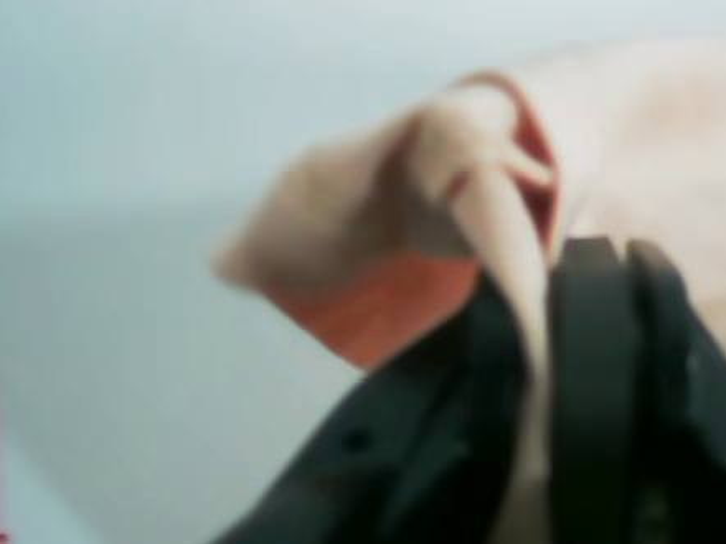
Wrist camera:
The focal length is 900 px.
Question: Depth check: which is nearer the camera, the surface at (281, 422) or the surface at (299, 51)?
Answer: The surface at (281, 422).

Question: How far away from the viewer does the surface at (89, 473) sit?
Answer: 0.301 m.

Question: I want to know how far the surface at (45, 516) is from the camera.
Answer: 0.300 m.

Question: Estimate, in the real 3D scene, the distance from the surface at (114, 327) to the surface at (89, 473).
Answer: 0.048 m.

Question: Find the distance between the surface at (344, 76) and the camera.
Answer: 0.330 m.

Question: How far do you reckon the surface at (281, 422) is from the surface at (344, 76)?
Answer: 0.123 m.

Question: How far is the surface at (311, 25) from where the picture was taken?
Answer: 0.340 m.

